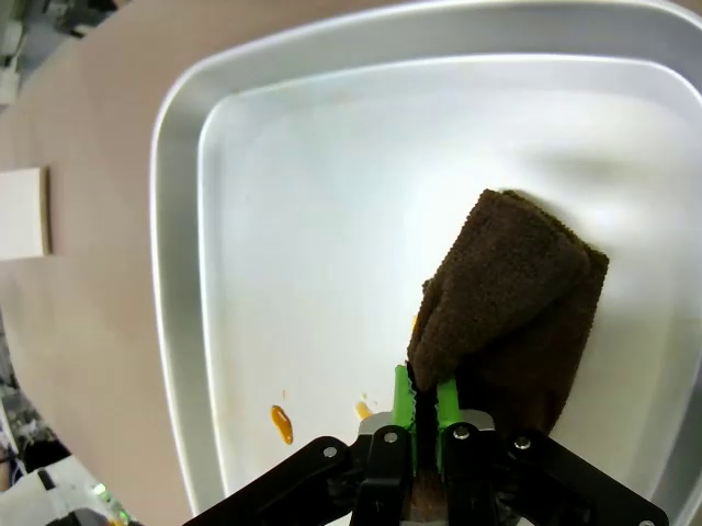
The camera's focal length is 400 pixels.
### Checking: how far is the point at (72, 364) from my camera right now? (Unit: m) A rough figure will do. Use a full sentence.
Along the camera's viewing axis, the point at (72, 364) is 0.39 m out.

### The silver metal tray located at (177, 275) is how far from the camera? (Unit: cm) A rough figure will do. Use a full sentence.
The silver metal tray located at (177, 275) has a depth from the camera of 23 cm.

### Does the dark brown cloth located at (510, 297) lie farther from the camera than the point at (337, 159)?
no

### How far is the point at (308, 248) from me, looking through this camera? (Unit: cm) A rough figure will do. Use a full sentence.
The estimated depth of the point at (308, 248) from the camera is 19 cm.

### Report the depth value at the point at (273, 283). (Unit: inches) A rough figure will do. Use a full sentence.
The camera is separated from the point at (273, 283) by 8 in.

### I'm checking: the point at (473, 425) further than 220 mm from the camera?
no

